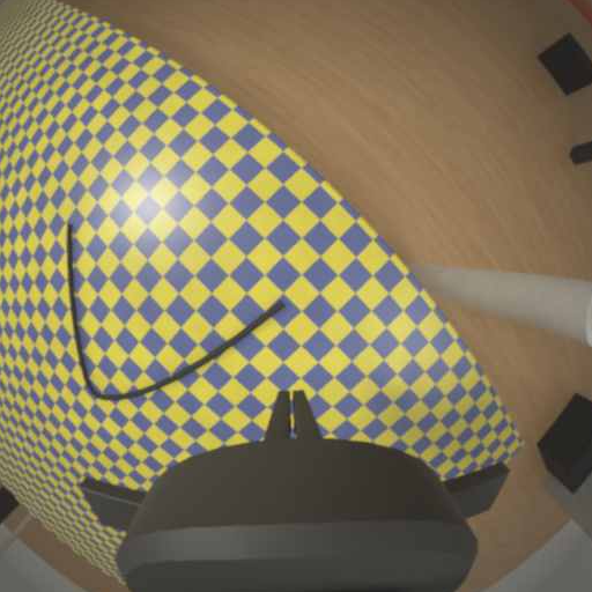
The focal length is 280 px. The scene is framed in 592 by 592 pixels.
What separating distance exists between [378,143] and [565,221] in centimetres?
109.9

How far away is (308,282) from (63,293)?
0.815 ft

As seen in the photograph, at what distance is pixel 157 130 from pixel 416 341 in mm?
305

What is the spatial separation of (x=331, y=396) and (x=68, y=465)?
1.230 ft

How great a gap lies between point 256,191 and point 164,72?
6.65 inches

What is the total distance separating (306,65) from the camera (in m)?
0.823

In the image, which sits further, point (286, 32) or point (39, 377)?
point (286, 32)

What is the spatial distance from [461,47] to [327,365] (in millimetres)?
1588

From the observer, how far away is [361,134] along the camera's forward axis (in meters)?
0.869

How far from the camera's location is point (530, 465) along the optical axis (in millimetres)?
1122

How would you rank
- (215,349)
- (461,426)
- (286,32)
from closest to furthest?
(215,349), (461,426), (286,32)

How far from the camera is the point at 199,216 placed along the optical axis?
0.216 m

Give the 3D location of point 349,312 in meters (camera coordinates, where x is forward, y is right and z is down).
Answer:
(0.230, 0.045, 0.014)

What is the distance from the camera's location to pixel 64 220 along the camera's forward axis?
209 millimetres

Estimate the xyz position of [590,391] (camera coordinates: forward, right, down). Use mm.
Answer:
(1083, 2034, 635)

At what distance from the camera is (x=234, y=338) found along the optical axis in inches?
8.83

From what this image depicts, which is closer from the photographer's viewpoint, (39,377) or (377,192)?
(39,377)

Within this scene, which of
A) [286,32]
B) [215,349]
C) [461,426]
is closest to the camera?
[215,349]

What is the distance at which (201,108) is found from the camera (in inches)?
7.97

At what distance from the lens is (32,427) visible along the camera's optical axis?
0.239 m

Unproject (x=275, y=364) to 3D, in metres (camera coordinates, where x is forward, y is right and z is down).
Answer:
(0.234, -0.017, 0.059)

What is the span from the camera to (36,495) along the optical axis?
259 mm
